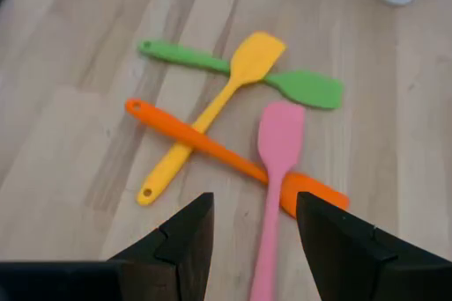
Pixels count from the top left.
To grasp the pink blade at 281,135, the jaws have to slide right.
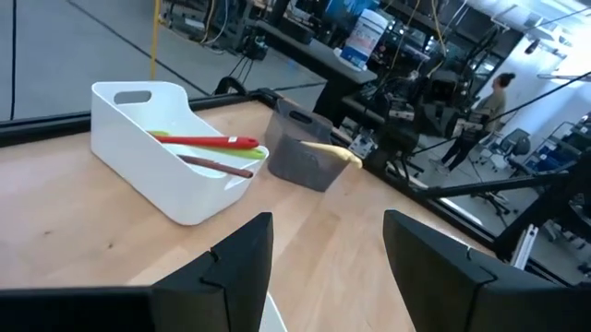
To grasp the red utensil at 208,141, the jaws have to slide left.
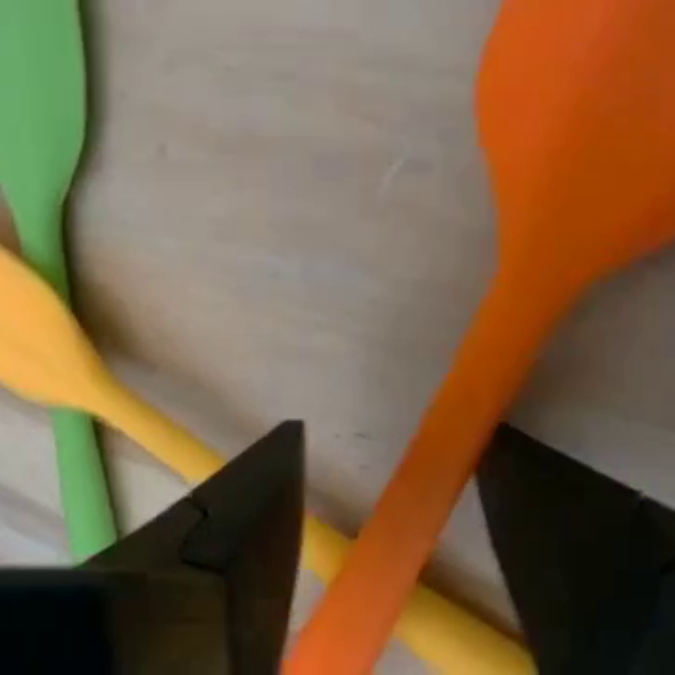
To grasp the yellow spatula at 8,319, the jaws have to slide left.
